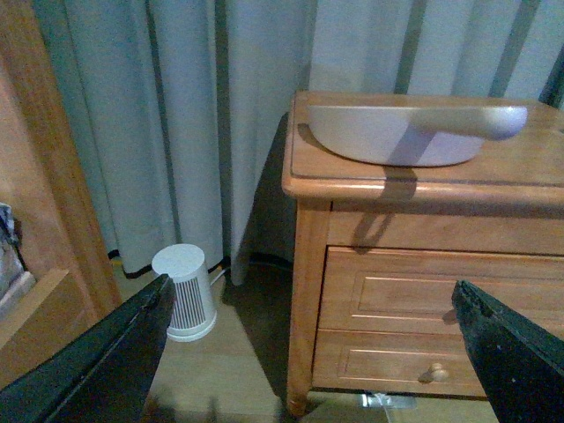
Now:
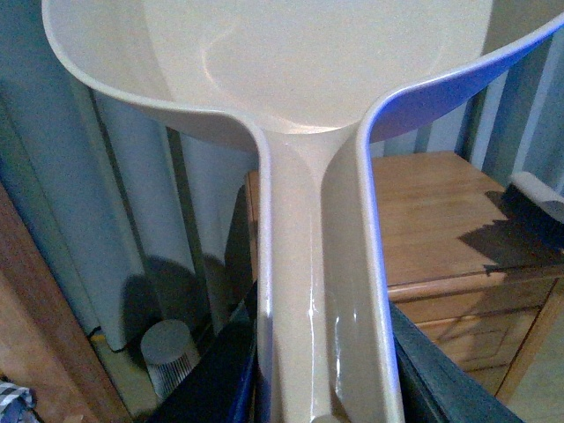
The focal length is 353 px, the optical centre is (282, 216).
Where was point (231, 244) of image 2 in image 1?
[261, 184]
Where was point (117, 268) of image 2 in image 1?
[144, 189]
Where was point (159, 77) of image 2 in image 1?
out of view
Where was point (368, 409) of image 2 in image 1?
moved
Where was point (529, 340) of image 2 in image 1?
out of view
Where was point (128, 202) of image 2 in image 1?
[165, 120]
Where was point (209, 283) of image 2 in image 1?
[232, 219]
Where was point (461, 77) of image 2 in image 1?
moved
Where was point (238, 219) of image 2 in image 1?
[273, 159]
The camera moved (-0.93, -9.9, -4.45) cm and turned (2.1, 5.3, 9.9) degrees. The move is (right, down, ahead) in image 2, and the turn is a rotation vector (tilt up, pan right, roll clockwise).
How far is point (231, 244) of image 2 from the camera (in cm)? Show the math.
In image 1: (261, 184)
Lens distortion: small
Corrected for the turn = (261, 184) rotated by (-2.1, -5.3, -9.9) degrees = (224, 204)
Parallax in y = 204 - 244 = -40 px
Pixels from centre = 204 - 216 = -12 px
Depth = (focal length · move down - pixels from centre · move ahead) / parallax = (353 · (-9.9) - (-12) · (-4.45)) / (-40) = (-3494.7 - 53.4) / (-40) = -3548.1 / (-40) = 88.7 cm
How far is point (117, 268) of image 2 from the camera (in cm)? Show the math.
In image 1: (144, 189)
Lens distortion: small
Corrected for the turn = (144, 189) rotated by (-2.1, -5.3, -9.9) degrees = (104, 229)
Parallax in y = 229 - 268 = -39 px
Pixels from centre = 229 - 216 = 13 px
Depth = (focal length · move down - pixels from centre · move ahead) / parallax = (353 · (-9.9) - 13 · (-4.45)) / (-39) = (-3494.7 - (-57.85)) / (-39) = -3436.85 / (-39) = 88.1 cm
